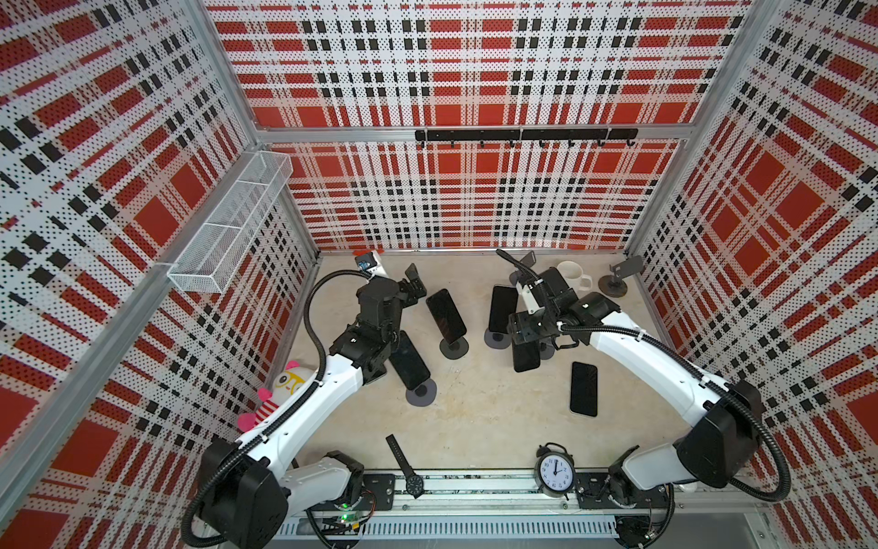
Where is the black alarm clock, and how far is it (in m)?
(554, 470), 0.755 m
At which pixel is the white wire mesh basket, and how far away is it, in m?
(207, 263), 0.694 m
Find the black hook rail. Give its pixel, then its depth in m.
(599, 135), 0.896 m
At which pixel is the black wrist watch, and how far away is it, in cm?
(414, 483), 75.6 cm
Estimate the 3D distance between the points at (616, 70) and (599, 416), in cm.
85.8
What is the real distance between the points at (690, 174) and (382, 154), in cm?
89.0
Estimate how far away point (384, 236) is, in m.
1.24
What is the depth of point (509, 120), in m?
0.91
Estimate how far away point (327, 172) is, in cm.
101.7
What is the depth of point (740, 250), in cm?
79.4
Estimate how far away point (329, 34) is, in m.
0.75
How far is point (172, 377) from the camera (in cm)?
66.2
